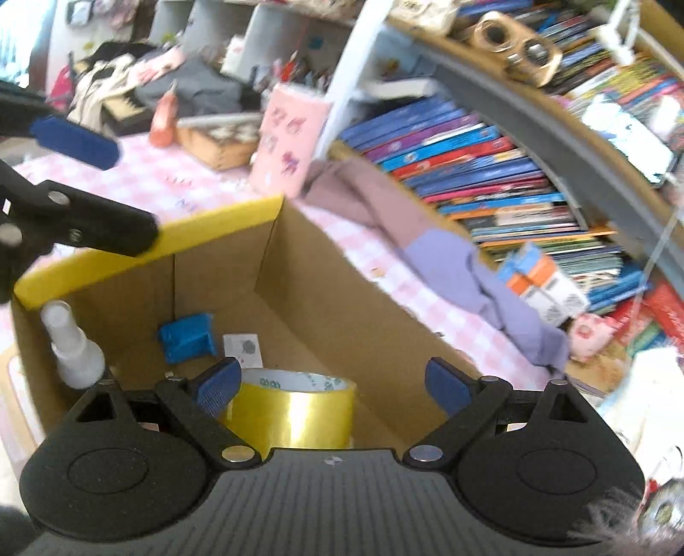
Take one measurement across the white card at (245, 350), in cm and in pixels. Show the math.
True size ≈ 3.1 cm
Edge pixels: (223, 352), (260, 349)
Apparent size = √((260 − 223)² + (352 − 349)²) = 37 px
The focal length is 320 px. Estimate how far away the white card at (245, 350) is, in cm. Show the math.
Depth = focal length × true size / apparent size = 320 × 3.1 / 37 = 26.8 cm
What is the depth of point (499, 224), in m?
0.50
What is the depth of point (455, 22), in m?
0.38
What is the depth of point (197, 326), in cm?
24.7
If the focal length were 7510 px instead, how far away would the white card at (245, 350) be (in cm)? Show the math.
Depth = focal length × true size / apparent size = 7510 × 3.1 / 37 = 629.2 cm
